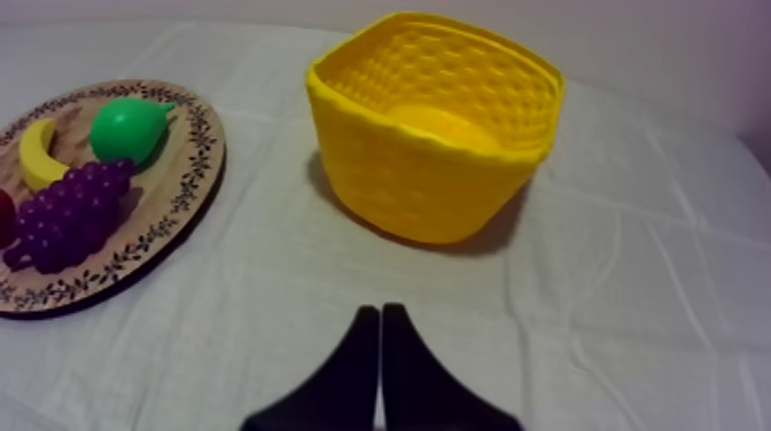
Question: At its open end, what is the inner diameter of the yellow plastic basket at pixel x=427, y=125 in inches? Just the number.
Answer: 9

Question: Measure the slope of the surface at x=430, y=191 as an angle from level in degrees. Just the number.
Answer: 84

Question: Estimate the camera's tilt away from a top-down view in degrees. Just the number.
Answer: 44

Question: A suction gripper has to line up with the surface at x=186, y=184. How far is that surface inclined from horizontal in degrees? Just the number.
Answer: 9

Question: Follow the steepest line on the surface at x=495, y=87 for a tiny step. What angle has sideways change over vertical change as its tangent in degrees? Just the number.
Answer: 7

